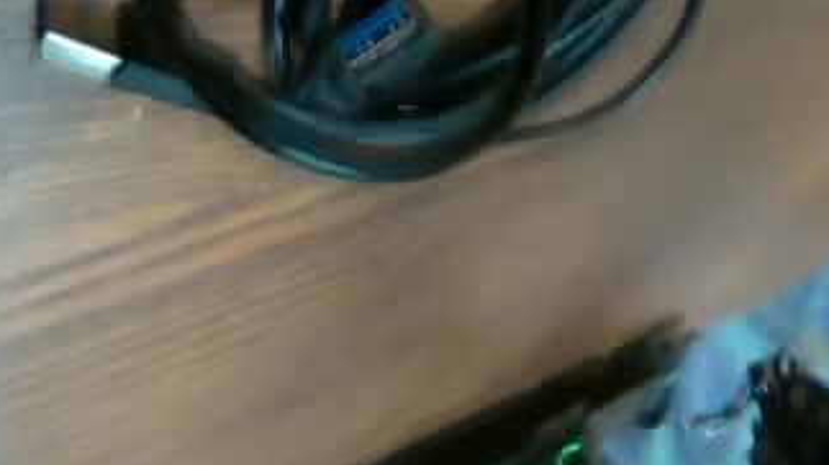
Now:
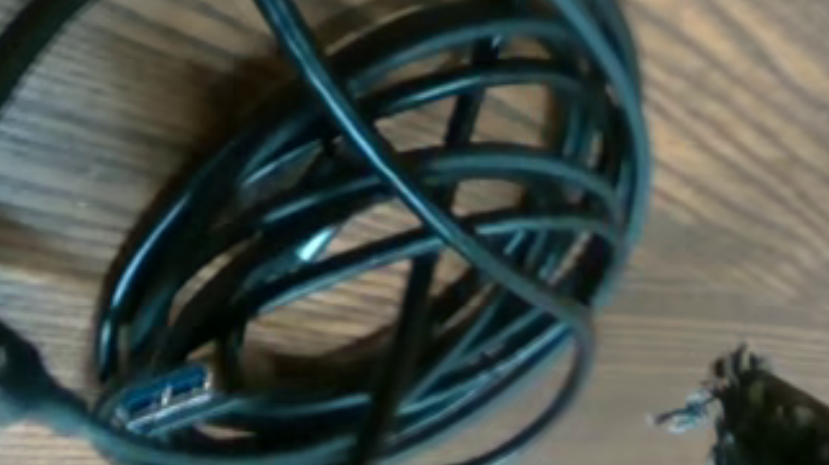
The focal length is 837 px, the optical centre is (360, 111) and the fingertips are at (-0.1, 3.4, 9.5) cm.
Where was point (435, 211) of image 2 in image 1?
out of view
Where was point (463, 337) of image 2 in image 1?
out of view
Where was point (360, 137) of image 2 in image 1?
out of view
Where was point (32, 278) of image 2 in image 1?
[201, 2]
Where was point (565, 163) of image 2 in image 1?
out of view
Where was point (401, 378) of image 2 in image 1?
[544, 22]
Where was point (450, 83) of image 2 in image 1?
out of view
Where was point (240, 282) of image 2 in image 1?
out of view
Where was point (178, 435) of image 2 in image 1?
[370, 97]
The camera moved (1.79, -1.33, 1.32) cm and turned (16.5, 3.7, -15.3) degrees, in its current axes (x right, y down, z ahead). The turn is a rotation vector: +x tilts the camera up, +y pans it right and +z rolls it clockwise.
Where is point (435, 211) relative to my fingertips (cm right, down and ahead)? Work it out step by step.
In image 1: out of view, so can't triangulate
Estimated depth ~ 13.9 cm
Right of the camera = (x - centre x) * depth / focal length = (435 - 360) * 13.9 / 837 = 1.2 cm
Down from the camera = (y - centre y) * depth / focal length = (211 - 111) * 13.9 / 837 = 1.7 cm
From the fingertips = (right, down, depth) - fingertips = (1.2, 1.7, 13.9) - (-0.1, 3.4, 9.5) = (1.3, -1.7, 4.4) cm
Between the fingers? no
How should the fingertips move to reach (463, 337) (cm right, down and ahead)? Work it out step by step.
In image 1: out of view, so can't triangulate
Estimated depth ~ 18.9 cm
Right of the camera = (x - centre x) * depth / focal length = (463 - 360) * 18.9 / 837 = 2.3 cm
Down from the camera = (y - centre y) * depth / focal length = (337 - 111) * 18.9 / 837 = 5.1 cm
From the fingertips = (right, down, depth) - fingertips = (2.3, 5.1, 18.9) - (-0.1, 3.4, 9.5) = (2.4, 1.7, 9.4) cm
Between the fingers? no
